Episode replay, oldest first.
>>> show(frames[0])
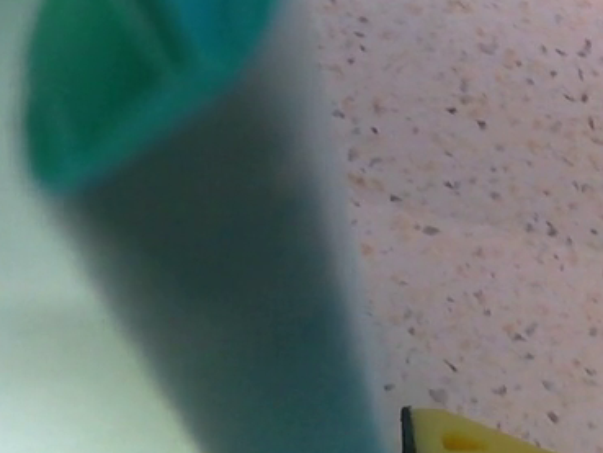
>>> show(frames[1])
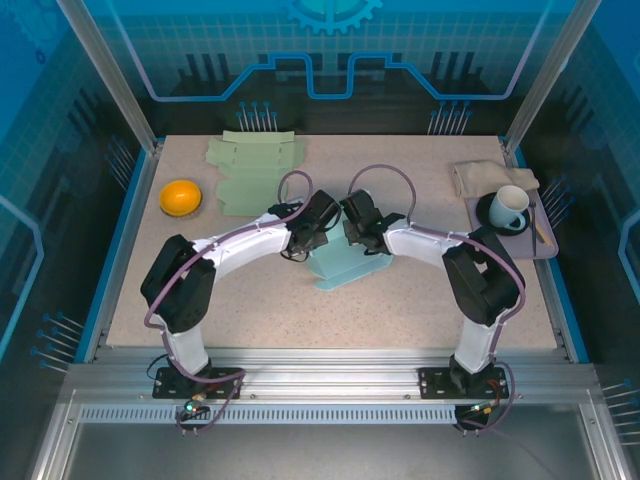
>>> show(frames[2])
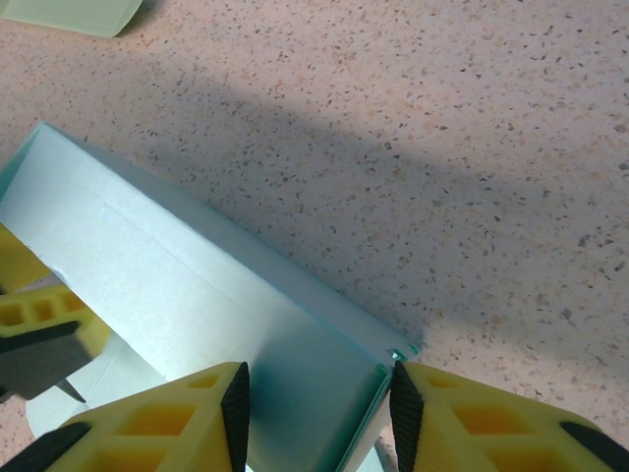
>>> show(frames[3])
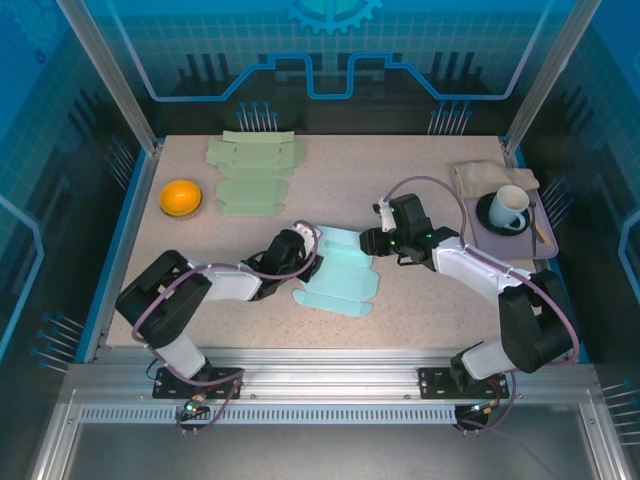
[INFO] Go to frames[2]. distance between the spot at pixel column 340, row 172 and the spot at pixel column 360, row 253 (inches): 2
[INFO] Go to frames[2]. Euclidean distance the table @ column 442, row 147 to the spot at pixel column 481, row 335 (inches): 4
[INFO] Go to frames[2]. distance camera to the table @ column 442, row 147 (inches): 7
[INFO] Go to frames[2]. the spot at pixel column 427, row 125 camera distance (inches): 8
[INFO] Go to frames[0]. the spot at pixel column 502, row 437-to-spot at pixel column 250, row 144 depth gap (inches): 3
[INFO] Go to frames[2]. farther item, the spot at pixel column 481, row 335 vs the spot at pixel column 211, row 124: spot at pixel column 211, row 124
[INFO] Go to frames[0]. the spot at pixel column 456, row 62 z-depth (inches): 6
